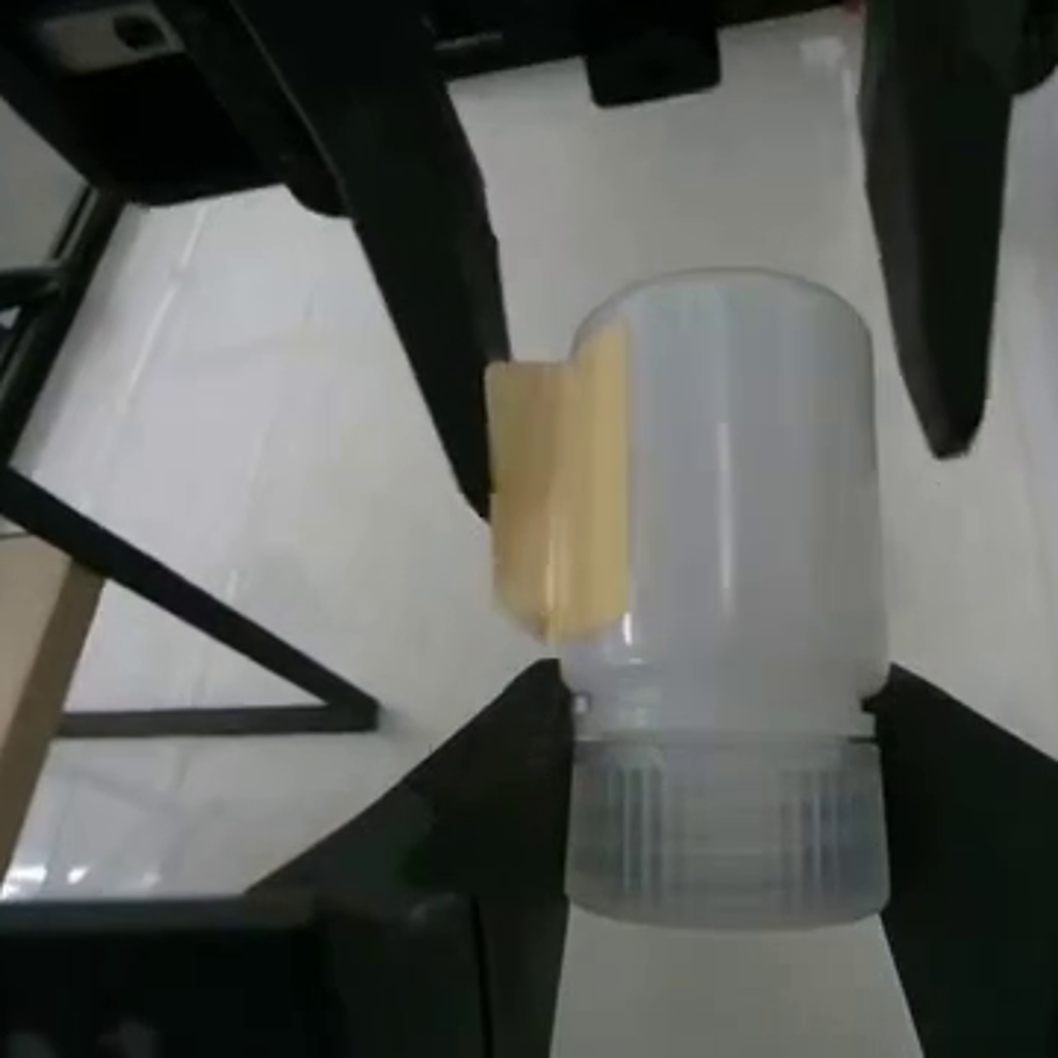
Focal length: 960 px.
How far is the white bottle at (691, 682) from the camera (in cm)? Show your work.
Physical size ≈ 5.7 cm
Opposite edges: (671, 278), (704, 926)
Apparent size = √((704 − 671)² + (926 − 278)²) = 649 px
Distance from the camera = focal length × physical size ÷ apparent size = 960 × 5.7 ÷ 649 = 8.4 cm
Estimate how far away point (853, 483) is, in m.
0.088
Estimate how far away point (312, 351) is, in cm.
44.8
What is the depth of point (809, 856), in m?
0.077
